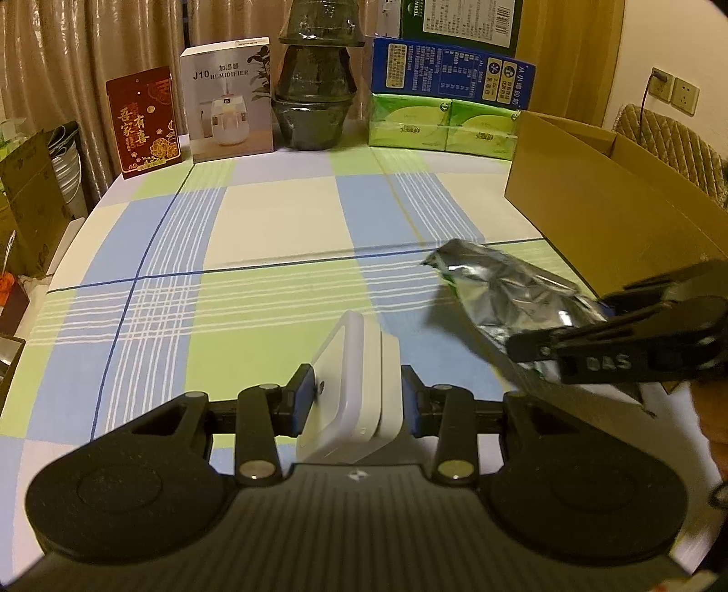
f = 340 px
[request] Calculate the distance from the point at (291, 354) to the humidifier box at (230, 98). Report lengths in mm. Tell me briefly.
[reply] The distance is about 389 millimeters.
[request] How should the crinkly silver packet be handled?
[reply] Grip it gently by an edge so it doesn't tear or get crushed.
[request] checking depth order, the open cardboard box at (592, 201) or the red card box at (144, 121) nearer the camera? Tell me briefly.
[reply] Pretty sure it's the open cardboard box.
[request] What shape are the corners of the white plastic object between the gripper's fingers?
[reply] rounded
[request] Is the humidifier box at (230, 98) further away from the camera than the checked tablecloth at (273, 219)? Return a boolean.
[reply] true
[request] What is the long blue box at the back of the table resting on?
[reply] two green packs
